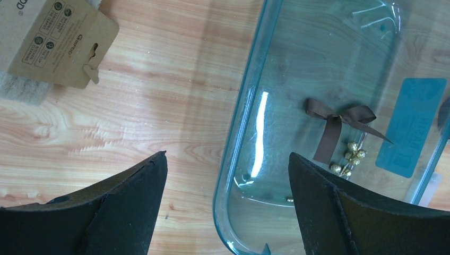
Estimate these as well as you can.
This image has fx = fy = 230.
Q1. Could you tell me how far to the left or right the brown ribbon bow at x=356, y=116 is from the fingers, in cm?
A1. That's 17.2 centimeters to the right.

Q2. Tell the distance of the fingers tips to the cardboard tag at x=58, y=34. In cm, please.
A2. The cardboard tag at x=58, y=34 is 16.3 centimeters away.

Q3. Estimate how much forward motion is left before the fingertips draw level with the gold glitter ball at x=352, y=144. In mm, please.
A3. Something like 105 millimeters.

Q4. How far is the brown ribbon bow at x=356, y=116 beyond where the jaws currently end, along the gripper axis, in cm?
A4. Roughly 12.6 centimeters ahead of the tips.

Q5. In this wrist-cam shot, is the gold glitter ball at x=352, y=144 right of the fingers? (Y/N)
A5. Y

